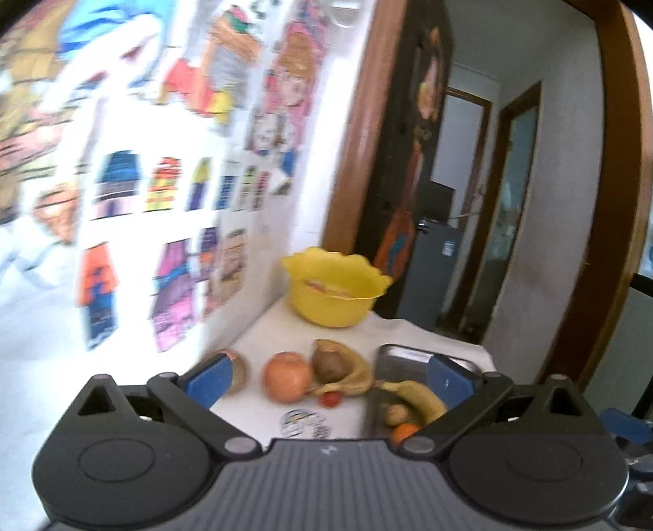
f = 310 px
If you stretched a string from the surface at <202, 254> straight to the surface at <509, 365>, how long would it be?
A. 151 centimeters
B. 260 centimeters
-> A.
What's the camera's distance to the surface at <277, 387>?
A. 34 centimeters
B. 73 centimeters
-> A.
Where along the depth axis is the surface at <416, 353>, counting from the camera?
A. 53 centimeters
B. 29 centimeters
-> A.
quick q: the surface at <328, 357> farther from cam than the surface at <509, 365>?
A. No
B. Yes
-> A.
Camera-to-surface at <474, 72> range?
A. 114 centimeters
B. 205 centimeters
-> B.
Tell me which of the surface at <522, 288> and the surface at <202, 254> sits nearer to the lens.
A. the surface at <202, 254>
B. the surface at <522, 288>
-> A.
